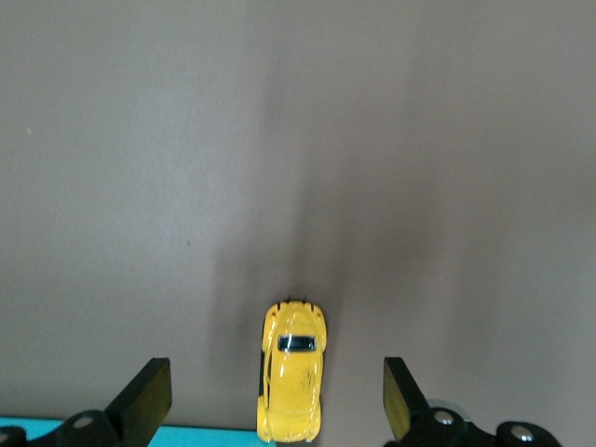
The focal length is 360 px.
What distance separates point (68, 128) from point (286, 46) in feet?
0.523

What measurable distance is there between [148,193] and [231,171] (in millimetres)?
60

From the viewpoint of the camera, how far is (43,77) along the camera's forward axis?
236mm

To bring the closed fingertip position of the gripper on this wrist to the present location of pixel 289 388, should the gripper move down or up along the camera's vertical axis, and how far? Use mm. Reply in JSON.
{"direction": "down", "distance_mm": 49}

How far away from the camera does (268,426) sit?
0.251 metres

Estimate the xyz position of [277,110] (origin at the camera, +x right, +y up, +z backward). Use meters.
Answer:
(-0.017, 0.084, -0.258)

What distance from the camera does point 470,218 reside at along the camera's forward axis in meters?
0.286

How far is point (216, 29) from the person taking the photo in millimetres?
246

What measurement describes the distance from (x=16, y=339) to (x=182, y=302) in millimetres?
117

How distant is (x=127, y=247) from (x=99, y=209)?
0.032 metres

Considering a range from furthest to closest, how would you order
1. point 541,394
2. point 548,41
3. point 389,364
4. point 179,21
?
point 541,394
point 548,41
point 179,21
point 389,364

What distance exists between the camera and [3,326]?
0.251m

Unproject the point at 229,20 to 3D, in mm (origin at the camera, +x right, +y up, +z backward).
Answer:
(-49, 143, -247)

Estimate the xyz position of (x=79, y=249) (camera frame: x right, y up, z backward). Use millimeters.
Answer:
(-155, -15, -252)

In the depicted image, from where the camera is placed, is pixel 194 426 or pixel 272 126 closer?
pixel 272 126

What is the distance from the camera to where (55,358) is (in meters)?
0.258

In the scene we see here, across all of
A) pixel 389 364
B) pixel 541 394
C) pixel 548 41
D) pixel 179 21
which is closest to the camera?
pixel 389 364

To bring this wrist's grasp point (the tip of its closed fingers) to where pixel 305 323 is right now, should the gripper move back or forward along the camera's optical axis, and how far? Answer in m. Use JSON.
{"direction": "forward", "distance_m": 0.092}

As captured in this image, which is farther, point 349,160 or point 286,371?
point 349,160

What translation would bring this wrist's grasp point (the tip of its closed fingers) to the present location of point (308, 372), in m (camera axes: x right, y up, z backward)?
(0.016, -0.039, -0.086)

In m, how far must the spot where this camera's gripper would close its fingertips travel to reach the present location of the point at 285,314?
0.094

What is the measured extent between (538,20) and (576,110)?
0.253 ft

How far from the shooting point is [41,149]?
0.241 meters

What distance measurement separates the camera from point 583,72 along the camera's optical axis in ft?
0.932

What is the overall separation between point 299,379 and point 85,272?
16.9 cm

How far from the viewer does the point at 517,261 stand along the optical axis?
0.296m

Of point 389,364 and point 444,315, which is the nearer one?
point 389,364
